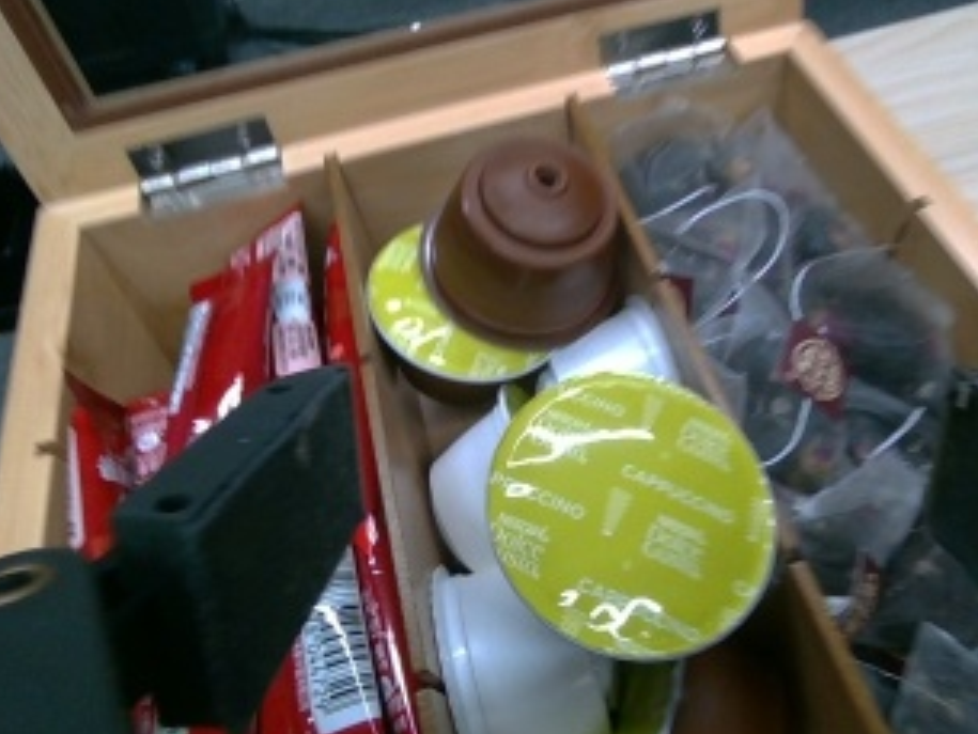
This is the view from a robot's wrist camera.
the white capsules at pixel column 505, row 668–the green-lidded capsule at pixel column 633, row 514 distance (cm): 4.3
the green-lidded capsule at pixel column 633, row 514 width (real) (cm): 5.3
